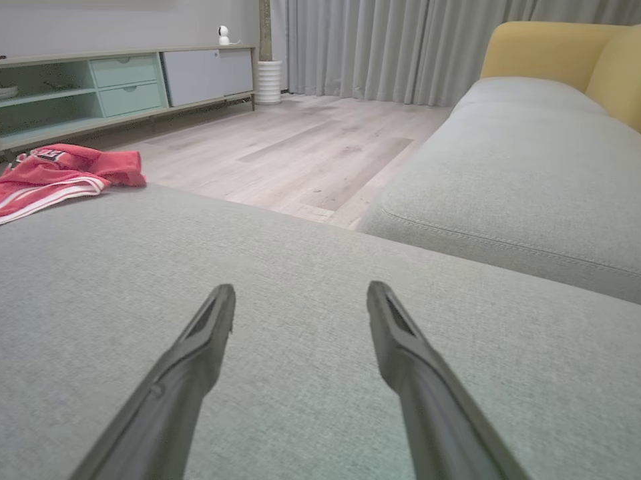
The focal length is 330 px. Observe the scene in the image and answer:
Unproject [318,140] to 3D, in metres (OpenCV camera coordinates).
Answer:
(-0.016, -0.629, 2.146)

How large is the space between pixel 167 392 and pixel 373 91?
3.879 meters

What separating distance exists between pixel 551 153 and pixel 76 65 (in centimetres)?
215.6

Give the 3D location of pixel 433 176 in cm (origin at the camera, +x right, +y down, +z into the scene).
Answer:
(18.7, -10.5, 57.1)

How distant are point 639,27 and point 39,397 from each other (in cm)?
229.9

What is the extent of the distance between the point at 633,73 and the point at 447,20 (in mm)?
2156

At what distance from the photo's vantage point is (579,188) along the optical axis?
20.01 inches

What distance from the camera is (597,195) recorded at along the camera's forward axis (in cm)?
49.4

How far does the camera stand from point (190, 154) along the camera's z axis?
6.025ft

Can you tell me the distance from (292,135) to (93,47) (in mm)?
1325

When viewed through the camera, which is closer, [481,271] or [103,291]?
[103,291]

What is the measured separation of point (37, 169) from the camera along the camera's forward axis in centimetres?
40.9

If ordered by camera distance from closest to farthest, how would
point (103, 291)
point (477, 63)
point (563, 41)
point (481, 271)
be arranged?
1. point (103, 291)
2. point (481, 271)
3. point (563, 41)
4. point (477, 63)

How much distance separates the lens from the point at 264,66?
3.052 meters

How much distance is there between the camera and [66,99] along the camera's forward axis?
1.794m

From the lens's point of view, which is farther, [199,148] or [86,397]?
[199,148]

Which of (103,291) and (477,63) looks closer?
(103,291)

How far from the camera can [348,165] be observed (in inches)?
68.11

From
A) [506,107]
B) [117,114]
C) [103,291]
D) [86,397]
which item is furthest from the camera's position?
[117,114]

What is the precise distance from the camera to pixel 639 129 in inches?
46.62

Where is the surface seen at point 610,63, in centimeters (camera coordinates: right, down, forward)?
(142.3, -87.1, 171.2)

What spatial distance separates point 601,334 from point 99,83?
2.253 m

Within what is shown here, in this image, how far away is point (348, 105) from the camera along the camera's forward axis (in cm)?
326.3
